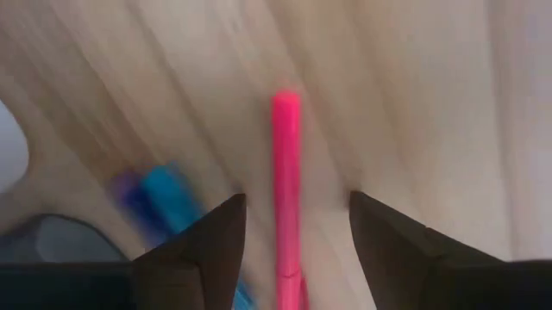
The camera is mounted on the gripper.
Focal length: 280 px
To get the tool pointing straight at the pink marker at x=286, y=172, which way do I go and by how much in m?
Left 0.006 m, up 0.015 m.
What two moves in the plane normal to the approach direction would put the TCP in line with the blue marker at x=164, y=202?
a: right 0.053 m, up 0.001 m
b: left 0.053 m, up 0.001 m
b: left 0.053 m, up 0.001 m
